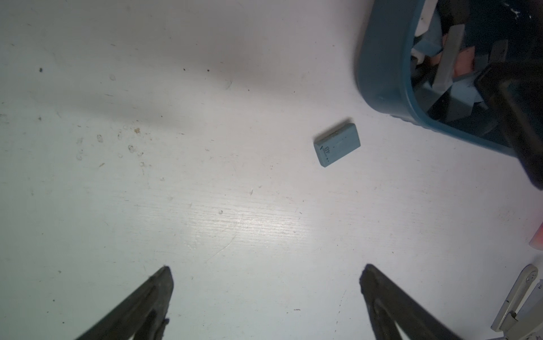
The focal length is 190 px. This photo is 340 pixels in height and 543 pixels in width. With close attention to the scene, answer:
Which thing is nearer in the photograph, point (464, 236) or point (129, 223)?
point (129, 223)

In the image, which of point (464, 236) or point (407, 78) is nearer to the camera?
point (407, 78)

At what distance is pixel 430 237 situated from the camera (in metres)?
0.29

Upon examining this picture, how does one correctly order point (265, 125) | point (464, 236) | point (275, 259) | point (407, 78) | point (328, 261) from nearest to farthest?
1. point (407, 78)
2. point (265, 125)
3. point (275, 259)
4. point (328, 261)
5. point (464, 236)

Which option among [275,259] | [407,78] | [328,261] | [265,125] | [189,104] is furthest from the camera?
[328,261]

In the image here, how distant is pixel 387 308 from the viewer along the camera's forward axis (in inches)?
3.05

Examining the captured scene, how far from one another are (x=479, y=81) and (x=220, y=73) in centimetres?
19.3

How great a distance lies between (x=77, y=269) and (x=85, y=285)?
0.060 feet

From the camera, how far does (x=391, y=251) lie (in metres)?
0.27

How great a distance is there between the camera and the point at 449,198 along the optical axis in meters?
0.27

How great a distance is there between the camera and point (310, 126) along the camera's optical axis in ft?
0.62

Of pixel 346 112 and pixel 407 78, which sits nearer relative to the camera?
pixel 407 78

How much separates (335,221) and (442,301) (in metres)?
0.30

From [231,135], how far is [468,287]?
0.49 m

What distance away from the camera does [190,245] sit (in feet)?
0.63

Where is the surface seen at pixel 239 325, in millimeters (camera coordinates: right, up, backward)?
(-40, -180, -238)

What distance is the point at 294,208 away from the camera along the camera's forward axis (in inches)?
8.31

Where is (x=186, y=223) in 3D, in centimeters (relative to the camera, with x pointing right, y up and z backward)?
(-8.3, -4.9, -18.4)

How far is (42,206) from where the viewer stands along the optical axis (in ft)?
0.49

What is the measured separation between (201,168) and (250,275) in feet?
0.43

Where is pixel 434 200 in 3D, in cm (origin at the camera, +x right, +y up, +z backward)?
(22.5, -3.9, -26.6)

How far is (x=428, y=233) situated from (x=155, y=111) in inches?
14.62

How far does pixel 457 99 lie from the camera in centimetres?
20.1
